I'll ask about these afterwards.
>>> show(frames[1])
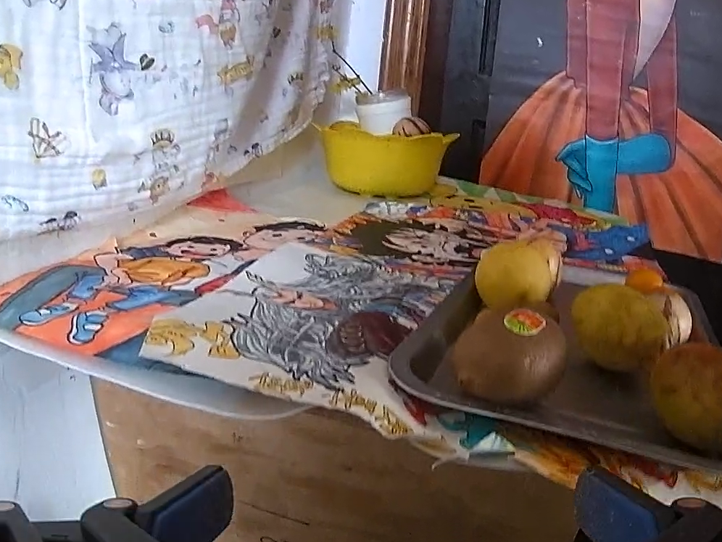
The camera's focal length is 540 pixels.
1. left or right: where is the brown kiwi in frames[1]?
right
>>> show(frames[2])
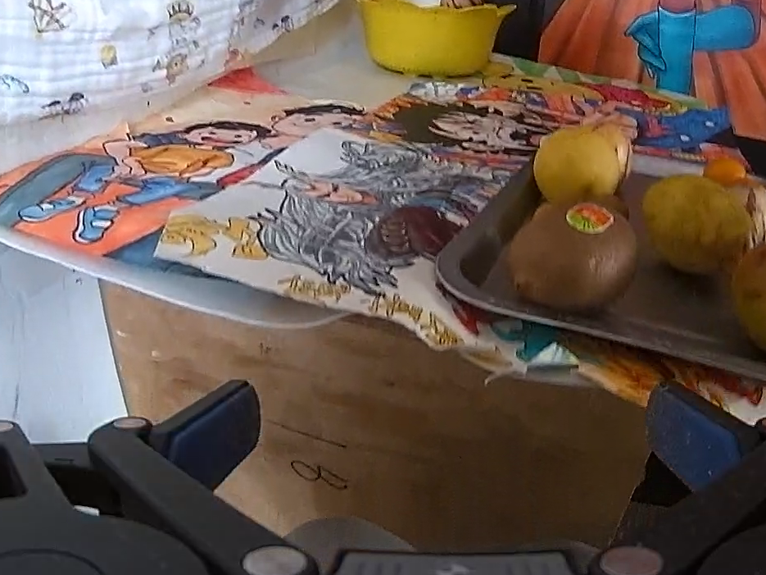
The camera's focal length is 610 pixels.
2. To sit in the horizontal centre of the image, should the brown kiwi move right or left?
left
